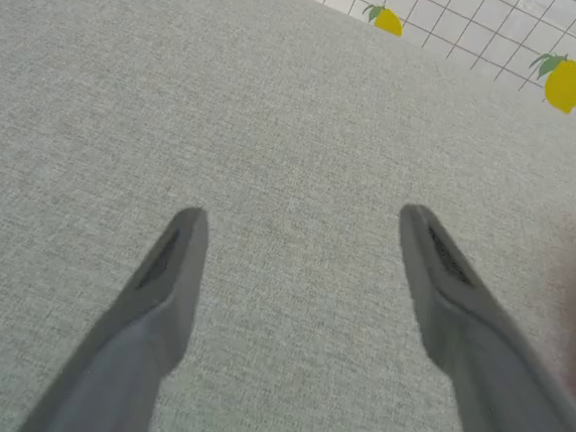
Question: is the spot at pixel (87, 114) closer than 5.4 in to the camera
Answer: No.

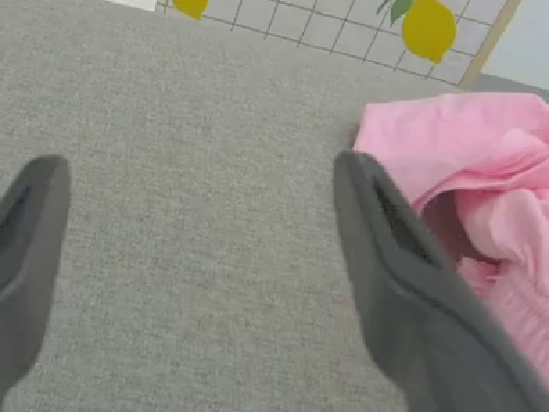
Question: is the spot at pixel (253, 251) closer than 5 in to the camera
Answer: No.

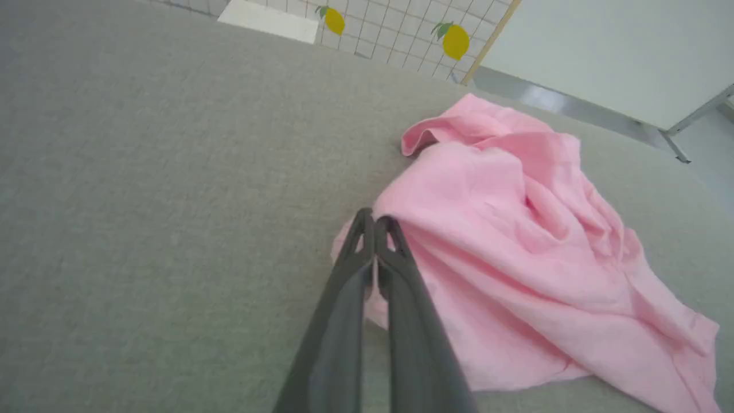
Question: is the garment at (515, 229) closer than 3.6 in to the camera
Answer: No.

